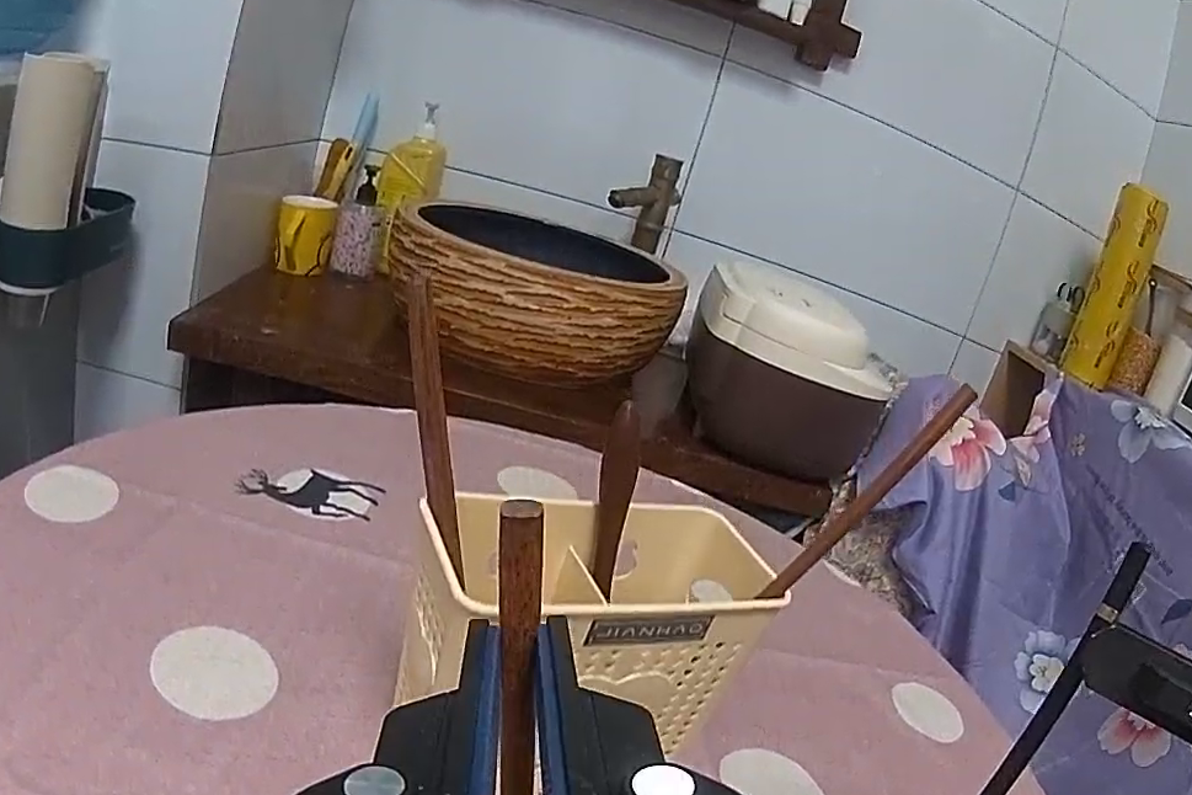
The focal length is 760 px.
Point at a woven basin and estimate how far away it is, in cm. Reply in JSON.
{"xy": [540, 302], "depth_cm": 78.9}
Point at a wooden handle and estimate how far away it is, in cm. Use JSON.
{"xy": [950, 414], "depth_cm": 26.4}
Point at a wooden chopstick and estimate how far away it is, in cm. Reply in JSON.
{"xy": [519, 531], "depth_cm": 11.7}
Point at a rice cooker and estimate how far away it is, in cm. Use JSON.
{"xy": [786, 380], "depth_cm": 75.0}
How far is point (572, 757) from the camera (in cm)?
8.6
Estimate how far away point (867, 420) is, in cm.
78.3
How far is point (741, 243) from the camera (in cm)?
117.2
